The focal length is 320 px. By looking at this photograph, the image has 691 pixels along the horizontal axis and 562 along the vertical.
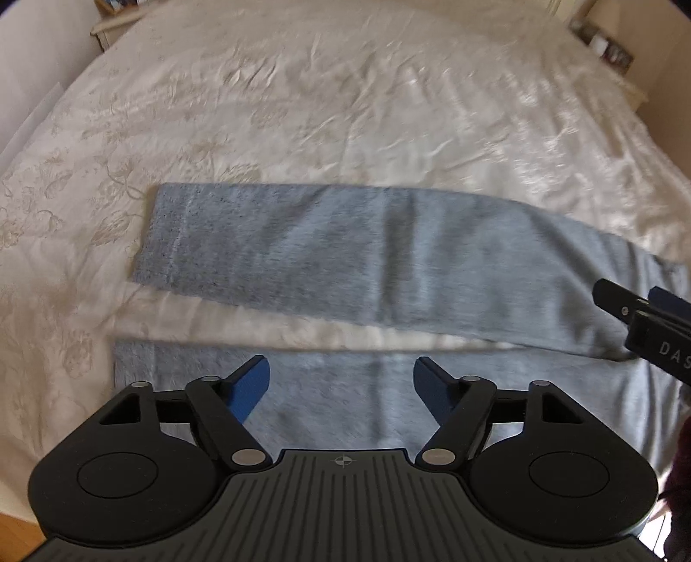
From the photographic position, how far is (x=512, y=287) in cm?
30.9

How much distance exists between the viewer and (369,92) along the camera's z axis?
412 mm

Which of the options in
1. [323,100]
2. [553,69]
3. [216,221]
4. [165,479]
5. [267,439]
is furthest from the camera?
[553,69]

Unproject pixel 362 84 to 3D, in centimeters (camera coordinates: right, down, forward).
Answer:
(3.0, -31.6, 41.9)

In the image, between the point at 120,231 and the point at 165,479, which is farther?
the point at 120,231

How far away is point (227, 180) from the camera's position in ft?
1.115

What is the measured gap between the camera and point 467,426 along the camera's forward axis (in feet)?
0.233

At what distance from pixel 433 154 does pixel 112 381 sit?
0.451m

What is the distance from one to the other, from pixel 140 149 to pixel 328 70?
0.314 m

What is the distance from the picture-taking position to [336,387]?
26.7 cm

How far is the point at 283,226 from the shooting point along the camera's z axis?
320 millimetres

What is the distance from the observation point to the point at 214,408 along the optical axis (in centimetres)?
7.9

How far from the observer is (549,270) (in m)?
0.318

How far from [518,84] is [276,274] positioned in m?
0.600

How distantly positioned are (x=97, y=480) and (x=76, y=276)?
0.362 m

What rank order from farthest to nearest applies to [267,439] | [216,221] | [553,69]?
1. [553,69]
2. [216,221]
3. [267,439]

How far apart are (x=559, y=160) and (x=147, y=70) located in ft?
2.604

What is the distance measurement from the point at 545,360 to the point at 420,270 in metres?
0.162

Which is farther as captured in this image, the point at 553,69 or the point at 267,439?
the point at 553,69

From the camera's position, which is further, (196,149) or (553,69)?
(553,69)

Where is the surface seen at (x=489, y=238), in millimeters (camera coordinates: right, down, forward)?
(163, -59, 329)

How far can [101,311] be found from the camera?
27.3cm

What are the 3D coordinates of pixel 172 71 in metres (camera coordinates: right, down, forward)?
(-0.327, -0.419, 0.442)
